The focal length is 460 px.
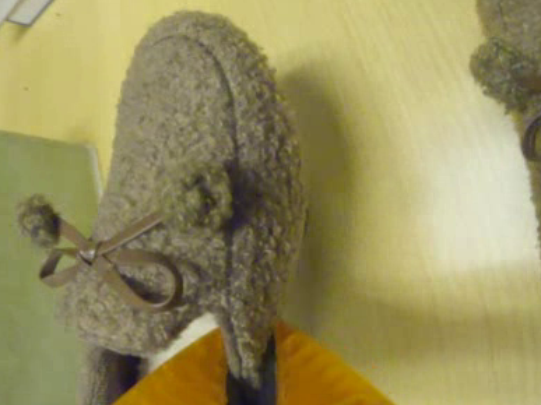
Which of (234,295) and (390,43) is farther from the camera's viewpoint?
(390,43)

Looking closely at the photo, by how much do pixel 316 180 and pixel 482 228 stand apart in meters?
0.093

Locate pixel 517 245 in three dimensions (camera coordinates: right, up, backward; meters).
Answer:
(0.108, -0.024, -0.181)

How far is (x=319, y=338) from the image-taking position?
0.797 ft

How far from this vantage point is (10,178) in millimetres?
287

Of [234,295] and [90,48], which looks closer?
[234,295]

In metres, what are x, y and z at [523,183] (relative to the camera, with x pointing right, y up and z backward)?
(0.111, 0.007, -0.179)

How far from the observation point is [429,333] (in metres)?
0.205

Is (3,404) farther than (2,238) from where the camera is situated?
No

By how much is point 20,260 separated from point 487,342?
10.98 inches

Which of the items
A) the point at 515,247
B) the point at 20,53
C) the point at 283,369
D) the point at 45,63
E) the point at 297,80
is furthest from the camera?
the point at 20,53

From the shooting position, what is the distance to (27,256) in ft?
0.908

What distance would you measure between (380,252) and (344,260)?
21 millimetres

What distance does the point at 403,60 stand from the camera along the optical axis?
0.213 m

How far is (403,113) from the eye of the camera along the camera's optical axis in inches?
8.45

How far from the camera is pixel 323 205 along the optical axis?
0.243 metres

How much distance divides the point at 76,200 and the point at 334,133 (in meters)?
0.206

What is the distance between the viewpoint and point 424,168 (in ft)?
0.685

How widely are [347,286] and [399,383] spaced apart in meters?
0.066

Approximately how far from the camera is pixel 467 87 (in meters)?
0.194

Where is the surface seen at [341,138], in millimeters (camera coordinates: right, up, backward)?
(38, 38, -235)

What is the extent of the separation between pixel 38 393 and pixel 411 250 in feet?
0.806

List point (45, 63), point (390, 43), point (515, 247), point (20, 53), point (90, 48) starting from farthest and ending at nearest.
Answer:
point (20, 53) > point (45, 63) > point (90, 48) > point (390, 43) > point (515, 247)
